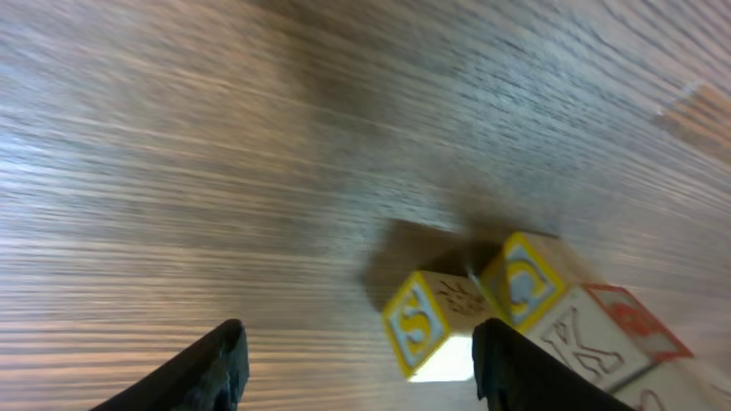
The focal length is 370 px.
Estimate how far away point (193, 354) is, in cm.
7.2
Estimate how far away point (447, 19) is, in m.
0.084
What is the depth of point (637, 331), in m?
0.107
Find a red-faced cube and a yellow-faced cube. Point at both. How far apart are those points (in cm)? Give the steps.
Red-faced cube: at (597, 331), depth ≈ 10.9 cm
Yellow-faced cube: at (438, 307), depth ≈ 12.5 cm
Gap in the image plane ≈ 4.5 cm
Depth gap = 12.5 - 10.9 = 1.6 cm
Straight-line distance = sqrt(gap in the image plane^2 + depth gap^2) = sqrt(4.5^2 + 1.6^2) = 4.8 cm
